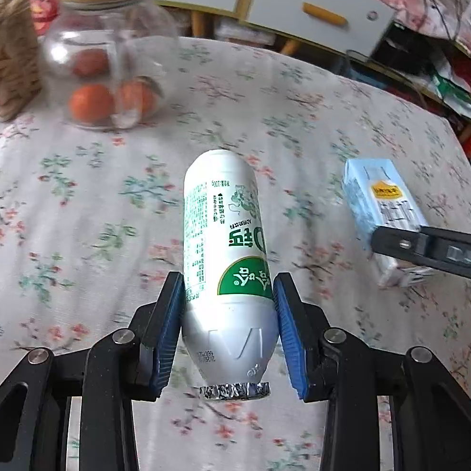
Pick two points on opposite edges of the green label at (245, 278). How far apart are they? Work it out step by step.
True size ≈ 1.4 cm
Edges: (244, 293), (247, 256)
Size in the image = √((247 − 244)² + (293 − 256)²) = 37 px
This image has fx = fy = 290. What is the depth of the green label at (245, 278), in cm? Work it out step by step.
Depth = focal length × true size / size in the image = 290 × 1.4 / 37 = 11.0 cm
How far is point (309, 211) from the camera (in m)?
0.267
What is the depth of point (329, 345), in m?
0.071
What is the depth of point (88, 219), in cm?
21.3
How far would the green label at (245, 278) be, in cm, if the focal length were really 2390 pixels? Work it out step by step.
Depth = focal length × true size / size in the image = 2390 × 1.4 / 37 = 90.4 cm
